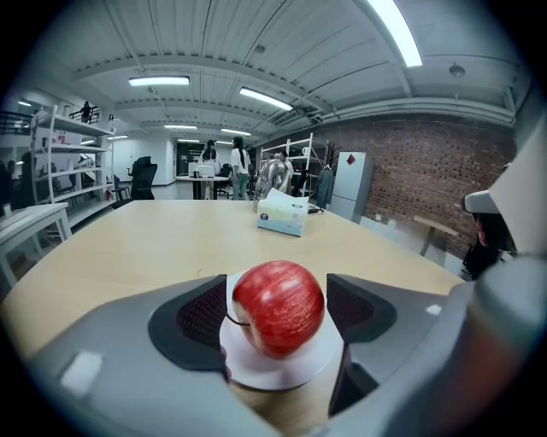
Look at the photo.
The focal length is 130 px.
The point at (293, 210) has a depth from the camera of 0.32 meters.
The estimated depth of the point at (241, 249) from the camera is 0.25 meters.
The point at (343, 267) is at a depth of 0.23 meters.
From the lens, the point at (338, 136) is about 2.67 meters away.
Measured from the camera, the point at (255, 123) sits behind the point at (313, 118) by 1.31 meters.
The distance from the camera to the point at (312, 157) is 2.82 meters.
